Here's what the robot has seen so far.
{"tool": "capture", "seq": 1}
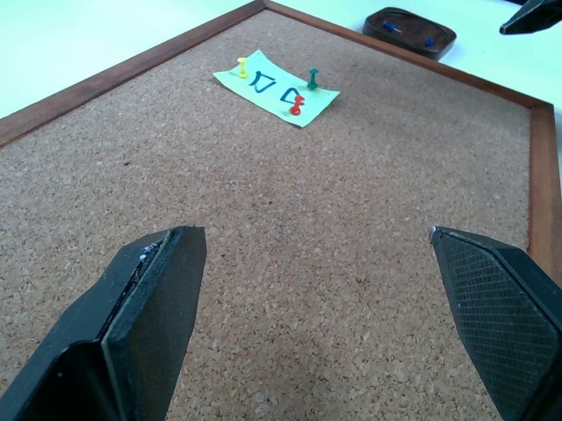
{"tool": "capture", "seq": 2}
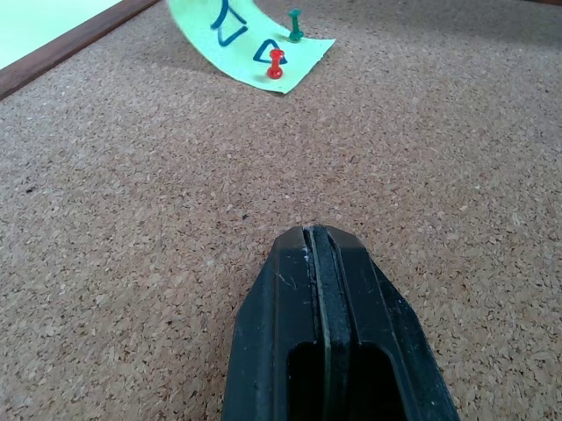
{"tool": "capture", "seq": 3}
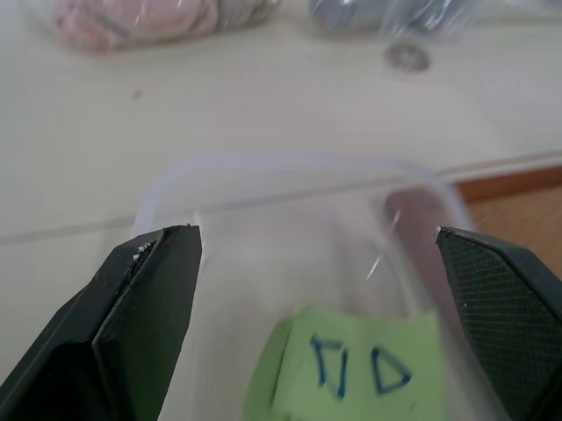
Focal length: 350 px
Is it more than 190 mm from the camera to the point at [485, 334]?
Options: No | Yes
No
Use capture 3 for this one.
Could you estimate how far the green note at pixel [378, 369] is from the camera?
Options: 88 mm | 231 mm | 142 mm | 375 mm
142 mm
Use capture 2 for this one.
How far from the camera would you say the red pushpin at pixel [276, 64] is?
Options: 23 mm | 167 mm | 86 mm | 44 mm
167 mm
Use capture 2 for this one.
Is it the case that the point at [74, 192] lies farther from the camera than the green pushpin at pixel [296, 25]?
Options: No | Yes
No
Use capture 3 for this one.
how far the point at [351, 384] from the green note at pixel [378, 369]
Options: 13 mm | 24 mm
13 mm
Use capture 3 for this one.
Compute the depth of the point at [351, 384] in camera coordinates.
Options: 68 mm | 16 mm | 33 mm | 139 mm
139 mm
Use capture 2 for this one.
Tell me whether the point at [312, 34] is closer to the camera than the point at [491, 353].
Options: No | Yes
No
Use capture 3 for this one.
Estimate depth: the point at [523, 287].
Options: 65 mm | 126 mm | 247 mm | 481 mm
65 mm
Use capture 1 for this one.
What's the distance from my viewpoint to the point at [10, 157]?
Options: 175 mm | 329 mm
175 mm
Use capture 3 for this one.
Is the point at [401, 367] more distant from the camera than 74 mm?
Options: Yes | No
Yes
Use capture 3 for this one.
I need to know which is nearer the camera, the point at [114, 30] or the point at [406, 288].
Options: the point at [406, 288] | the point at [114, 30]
the point at [406, 288]
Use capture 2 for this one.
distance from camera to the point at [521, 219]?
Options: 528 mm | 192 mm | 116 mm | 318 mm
116 mm
